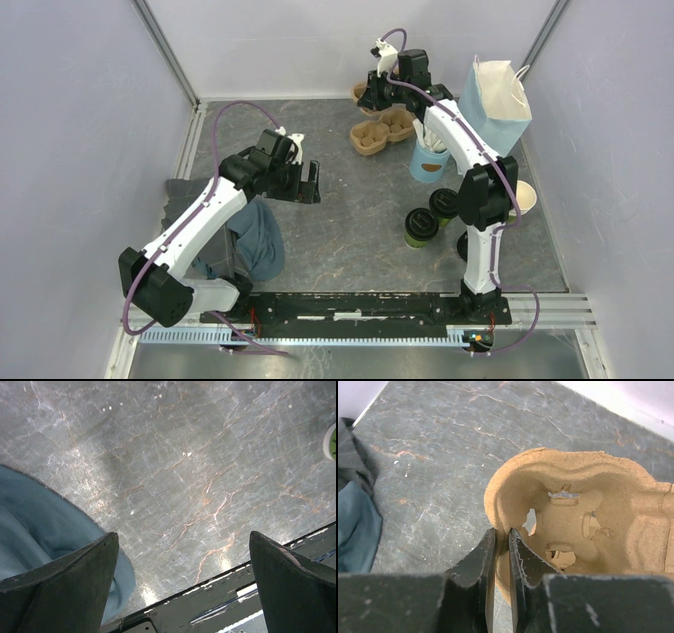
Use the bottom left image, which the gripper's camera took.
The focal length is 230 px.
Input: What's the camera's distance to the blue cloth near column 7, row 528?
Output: 203 millimetres
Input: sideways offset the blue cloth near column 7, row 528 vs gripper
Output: Left 160 millimetres
